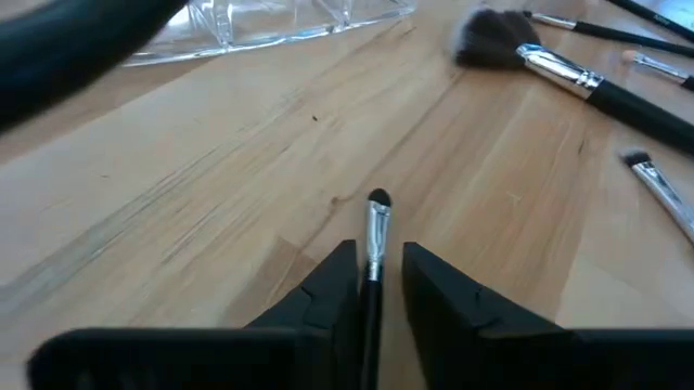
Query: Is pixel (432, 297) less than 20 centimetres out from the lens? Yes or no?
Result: yes
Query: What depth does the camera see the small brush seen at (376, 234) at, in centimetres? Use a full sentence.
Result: From the viewpoint of this photo, the small brush seen at (376, 234) is 11.6 centimetres away.
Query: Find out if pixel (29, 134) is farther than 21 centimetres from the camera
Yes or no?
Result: no
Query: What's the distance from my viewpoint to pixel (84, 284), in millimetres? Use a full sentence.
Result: From the viewpoint of this photo, pixel (84, 284) is 97 millimetres away.
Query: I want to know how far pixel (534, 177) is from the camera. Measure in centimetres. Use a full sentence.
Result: From the lens, pixel (534, 177) is about 14.4 centimetres away.
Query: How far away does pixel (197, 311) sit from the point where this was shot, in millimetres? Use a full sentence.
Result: In camera coordinates, pixel (197, 311) has a depth of 97 millimetres.
